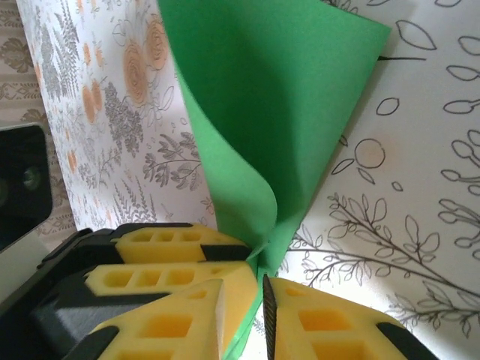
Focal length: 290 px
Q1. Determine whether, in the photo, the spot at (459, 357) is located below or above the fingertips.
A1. Below.

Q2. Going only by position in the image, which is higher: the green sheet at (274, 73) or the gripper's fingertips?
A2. The green sheet at (274, 73).

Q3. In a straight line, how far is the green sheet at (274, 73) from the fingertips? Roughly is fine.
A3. Around 3 in.

